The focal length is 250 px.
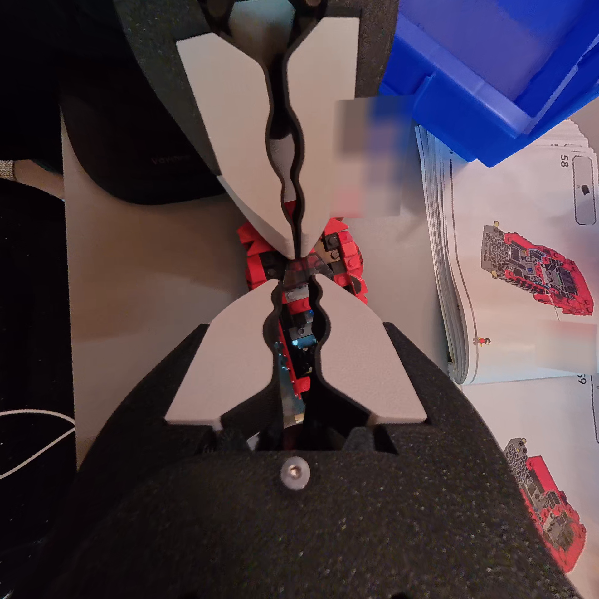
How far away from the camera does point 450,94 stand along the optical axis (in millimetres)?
140

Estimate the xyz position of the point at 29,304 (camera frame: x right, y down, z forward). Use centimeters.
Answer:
(-19.2, 0.4, 17.9)

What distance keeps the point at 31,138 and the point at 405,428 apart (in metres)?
0.33

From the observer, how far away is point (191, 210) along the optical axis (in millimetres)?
175

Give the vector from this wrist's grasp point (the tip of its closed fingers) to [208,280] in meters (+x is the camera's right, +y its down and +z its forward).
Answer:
(-0.061, -0.003, 0.029)

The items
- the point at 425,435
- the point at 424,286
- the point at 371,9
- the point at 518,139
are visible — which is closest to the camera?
the point at 425,435

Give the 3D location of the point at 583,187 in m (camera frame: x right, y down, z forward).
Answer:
(0.221, -0.087, 0.195)

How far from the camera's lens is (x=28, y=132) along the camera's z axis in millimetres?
205

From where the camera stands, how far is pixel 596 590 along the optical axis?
0.18 m

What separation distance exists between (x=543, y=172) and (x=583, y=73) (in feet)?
0.27

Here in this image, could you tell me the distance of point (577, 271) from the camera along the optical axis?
18.2 cm

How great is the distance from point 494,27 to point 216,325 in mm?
301

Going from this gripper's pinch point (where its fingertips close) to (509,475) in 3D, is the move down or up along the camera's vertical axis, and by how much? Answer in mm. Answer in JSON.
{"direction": "down", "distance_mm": 46}

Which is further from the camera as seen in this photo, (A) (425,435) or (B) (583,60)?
(B) (583,60)

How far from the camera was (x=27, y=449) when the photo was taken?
17.0cm

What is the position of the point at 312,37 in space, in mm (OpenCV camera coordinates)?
(4, -90, 86)

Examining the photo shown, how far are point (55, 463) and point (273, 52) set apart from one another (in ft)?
0.93

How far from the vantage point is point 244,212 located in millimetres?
119

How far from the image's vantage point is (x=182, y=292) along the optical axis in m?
0.17

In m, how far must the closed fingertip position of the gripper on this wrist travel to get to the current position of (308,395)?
0.07

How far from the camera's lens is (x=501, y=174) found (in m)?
0.19

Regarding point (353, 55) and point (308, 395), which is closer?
point (353, 55)

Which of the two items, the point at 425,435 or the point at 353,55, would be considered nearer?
the point at 425,435

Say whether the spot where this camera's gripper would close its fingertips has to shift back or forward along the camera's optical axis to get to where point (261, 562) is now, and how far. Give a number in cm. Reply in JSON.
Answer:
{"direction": "back", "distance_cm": 10.4}

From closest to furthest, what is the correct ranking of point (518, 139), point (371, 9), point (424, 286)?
point (371, 9) → point (518, 139) → point (424, 286)

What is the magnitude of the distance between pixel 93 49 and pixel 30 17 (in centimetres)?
2.6

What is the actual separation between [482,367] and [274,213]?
0.16 m
